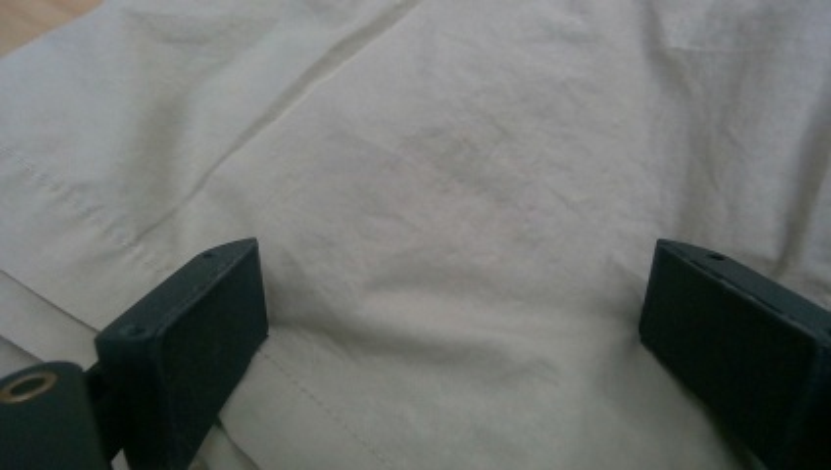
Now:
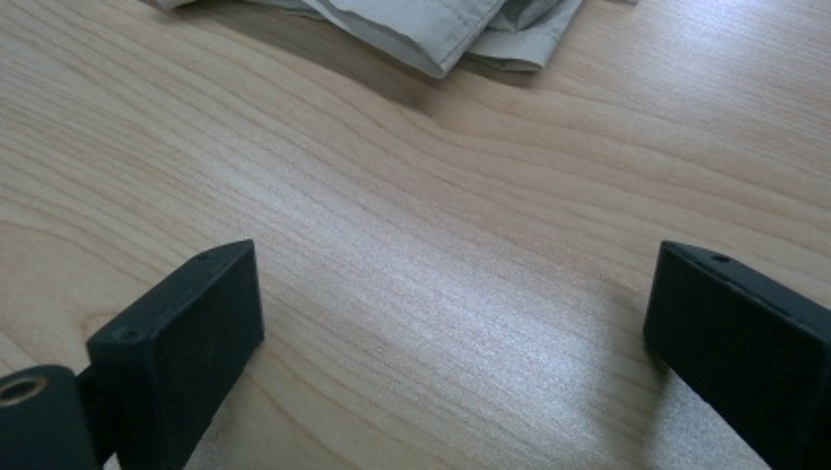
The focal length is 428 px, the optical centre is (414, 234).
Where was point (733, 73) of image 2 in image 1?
out of view
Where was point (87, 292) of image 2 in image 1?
out of view
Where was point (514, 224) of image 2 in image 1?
out of view
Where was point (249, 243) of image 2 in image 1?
on the gripper
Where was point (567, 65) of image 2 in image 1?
out of view
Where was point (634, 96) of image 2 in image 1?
out of view
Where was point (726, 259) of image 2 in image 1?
on the gripper
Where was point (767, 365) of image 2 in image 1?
on the gripper
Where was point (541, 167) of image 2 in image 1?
out of view
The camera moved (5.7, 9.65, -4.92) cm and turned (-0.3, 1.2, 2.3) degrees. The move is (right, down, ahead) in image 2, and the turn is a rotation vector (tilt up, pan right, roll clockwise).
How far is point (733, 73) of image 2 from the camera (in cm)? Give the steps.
Match in image 1: out of view, so can't triangulate
Depth by eye ≈ 13.7 cm
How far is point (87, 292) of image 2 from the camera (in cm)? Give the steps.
Match in image 1: out of view, so can't triangulate
Depth by eye ≈ 10.3 cm
